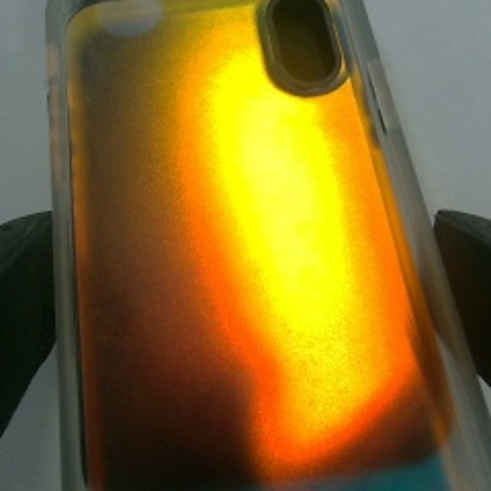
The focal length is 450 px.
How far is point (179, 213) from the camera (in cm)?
8.8
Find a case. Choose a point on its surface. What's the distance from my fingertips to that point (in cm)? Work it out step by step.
Where the fingertips would meet: pixel (247, 271), depth ≈ 11.2 cm
Case: pixel (269, 371), depth ≈ 7.9 cm
Ahead = object depth - fingertip depth = 7.9 - 11.2 = -3.3 cm
Right of the fingertips ≈ 0.1 cm
Down from the fingertips ≈ 1.6 cm
Distance = sqrt(ahead^2 + right^2 + down^2) = sqrt((-3.3)^2 + 0.1^2 + 1.6^2) = 3.7 cm
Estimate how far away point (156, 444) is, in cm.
7.5
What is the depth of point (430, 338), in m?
0.083
